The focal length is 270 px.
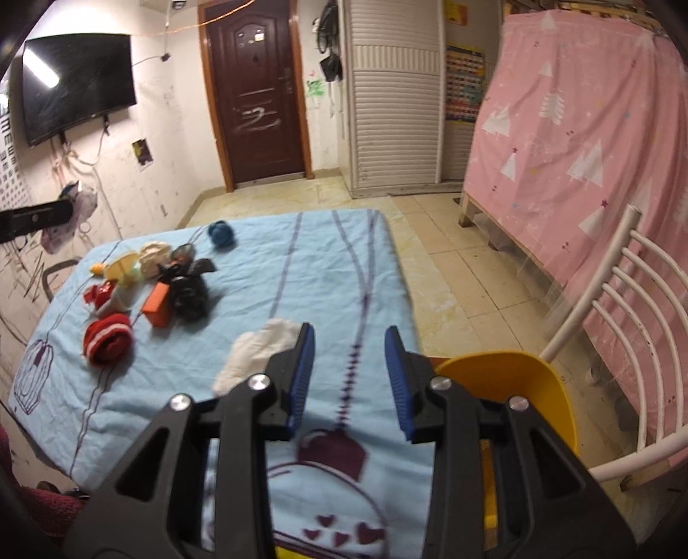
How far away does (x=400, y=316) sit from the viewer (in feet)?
0.730

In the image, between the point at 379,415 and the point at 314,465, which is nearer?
the point at 314,465

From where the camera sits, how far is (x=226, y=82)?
1.772 meters

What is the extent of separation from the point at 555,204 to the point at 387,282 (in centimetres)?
114.0

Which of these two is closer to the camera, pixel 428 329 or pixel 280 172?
pixel 428 329

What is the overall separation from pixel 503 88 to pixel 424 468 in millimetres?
1659

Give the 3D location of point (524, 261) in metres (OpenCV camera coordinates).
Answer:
(0.938, -0.051, 1.190)

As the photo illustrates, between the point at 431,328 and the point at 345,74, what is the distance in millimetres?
1662

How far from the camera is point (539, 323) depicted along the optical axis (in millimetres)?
1047

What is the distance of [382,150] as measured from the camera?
1849mm

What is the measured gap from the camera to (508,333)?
1.033 m

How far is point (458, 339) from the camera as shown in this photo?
3.414 ft

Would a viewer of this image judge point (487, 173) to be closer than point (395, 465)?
No

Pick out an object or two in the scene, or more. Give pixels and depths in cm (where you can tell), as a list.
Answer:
- white chair [623, 310]
- blue yarn ball [221, 234]: 30.5 cm
- black bag [188, 293]: 21.6 cm
- white crumpled tissue [257, 355]: 17.5 cm
- yellow bin [516, 383]: 30.7 cm
- orange brush [156, 303]: 21.0 cm

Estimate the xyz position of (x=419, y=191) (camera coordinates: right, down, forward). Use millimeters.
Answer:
(597, -665, 2094)

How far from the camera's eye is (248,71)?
1.762 meters

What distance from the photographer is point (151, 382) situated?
0.166 meters

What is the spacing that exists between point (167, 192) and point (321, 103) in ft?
5.022
